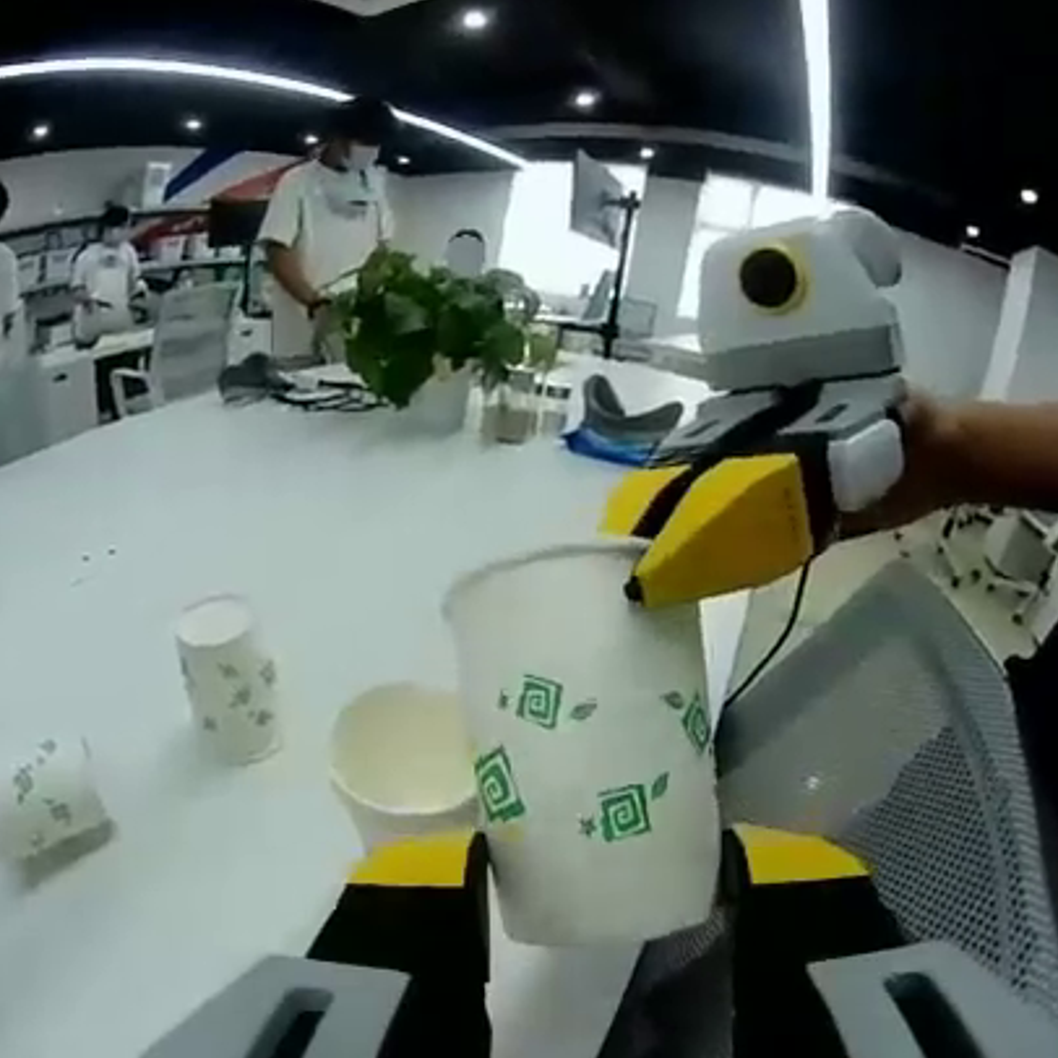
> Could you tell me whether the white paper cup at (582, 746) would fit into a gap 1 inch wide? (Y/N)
N.
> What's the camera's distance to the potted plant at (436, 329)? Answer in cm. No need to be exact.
The depth is 74 centimeters.
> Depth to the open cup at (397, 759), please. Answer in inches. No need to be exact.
8 inches.
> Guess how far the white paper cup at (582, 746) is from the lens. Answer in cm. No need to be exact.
Maybe 10 centimeters.
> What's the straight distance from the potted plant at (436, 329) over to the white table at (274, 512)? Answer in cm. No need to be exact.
roughly 37 centimeters
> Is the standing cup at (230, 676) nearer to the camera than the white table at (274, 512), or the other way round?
The standing cup, I think.
